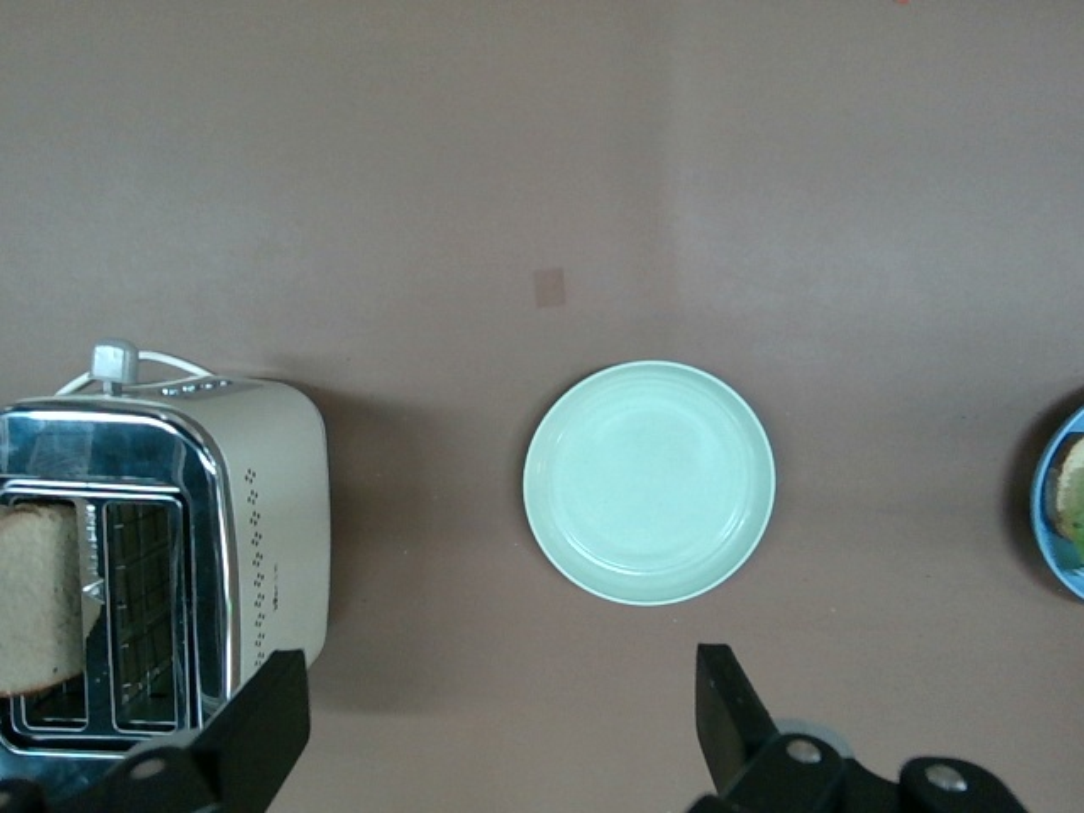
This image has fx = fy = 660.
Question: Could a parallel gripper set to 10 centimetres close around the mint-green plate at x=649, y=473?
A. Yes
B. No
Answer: B. No

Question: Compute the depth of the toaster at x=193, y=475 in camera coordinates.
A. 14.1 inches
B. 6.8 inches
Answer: A. 14.1 inches

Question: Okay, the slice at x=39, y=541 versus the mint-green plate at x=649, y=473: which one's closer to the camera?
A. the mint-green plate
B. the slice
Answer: B. the slice

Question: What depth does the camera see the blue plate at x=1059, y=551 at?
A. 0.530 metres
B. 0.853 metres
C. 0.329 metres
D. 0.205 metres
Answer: A. 0.530 metres

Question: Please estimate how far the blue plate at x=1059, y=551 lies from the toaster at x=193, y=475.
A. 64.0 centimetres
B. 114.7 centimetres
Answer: A. 64.0 centimetres

